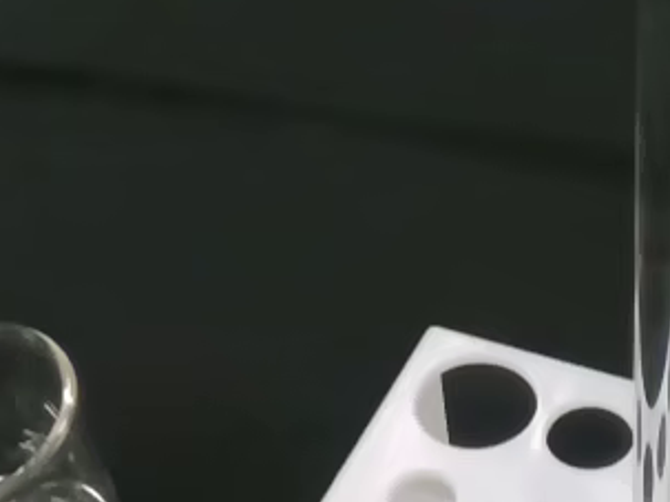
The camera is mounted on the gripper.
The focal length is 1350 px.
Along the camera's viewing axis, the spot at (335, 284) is 506 millimetres out.
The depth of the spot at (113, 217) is 552 millimetres.
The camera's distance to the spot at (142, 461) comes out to 457 millimetres.
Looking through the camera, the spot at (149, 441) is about 463 millimetres away.
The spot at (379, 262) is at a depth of 512 millimetres.
